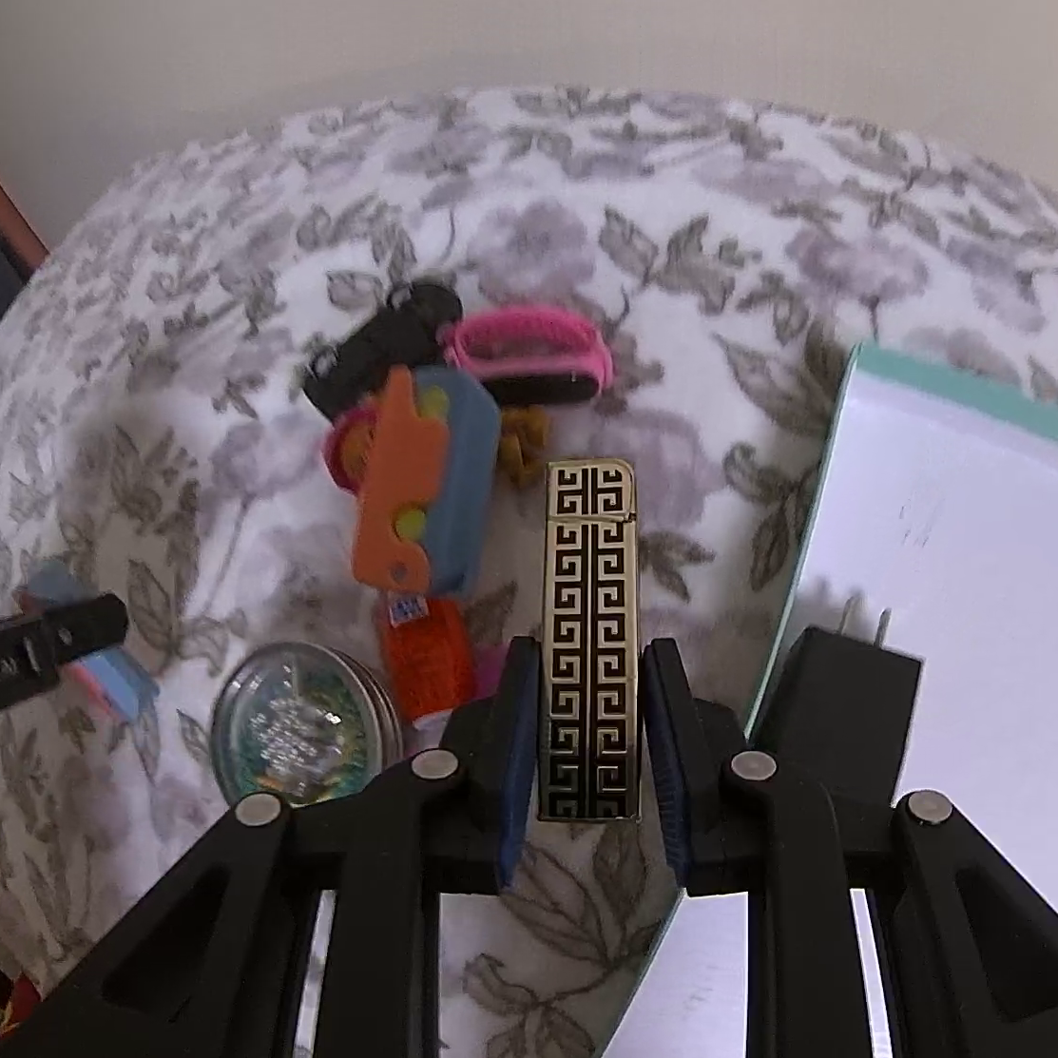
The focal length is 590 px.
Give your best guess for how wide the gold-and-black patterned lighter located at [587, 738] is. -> 1.8 centimetres
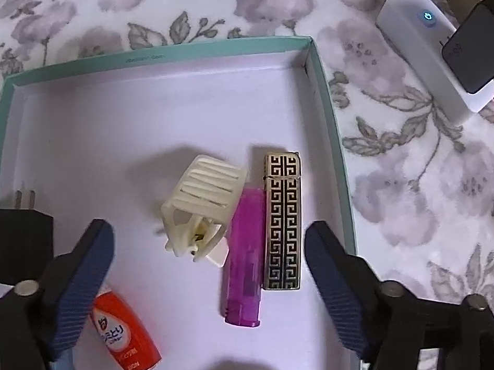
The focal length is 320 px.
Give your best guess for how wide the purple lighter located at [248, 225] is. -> 2.0 centimetres
